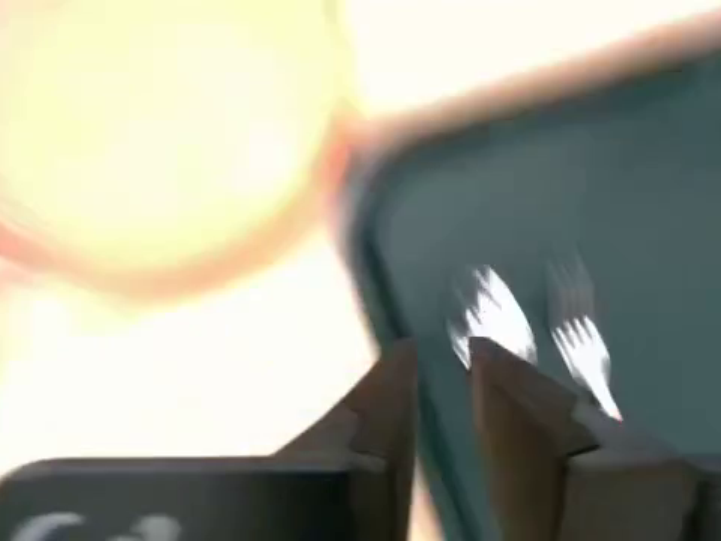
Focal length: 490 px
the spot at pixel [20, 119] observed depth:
11.6 in
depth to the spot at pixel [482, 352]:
4.0 in
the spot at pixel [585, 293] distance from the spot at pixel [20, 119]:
13.7 in
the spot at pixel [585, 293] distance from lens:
11.3 in
